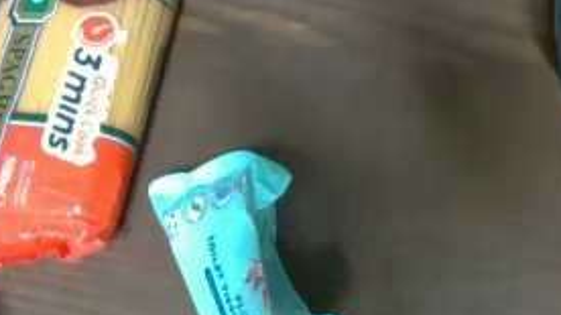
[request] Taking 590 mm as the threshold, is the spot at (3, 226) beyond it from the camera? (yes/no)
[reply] no
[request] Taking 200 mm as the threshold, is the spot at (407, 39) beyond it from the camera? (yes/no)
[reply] yes
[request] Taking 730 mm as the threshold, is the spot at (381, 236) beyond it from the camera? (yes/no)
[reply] no
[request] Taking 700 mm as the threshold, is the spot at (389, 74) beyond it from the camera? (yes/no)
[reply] no
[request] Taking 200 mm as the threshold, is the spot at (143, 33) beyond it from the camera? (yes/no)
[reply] yes
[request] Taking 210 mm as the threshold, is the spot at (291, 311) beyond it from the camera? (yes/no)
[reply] yes
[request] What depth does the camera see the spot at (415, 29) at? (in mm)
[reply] 346
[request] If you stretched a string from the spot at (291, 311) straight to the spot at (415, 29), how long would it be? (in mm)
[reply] 167
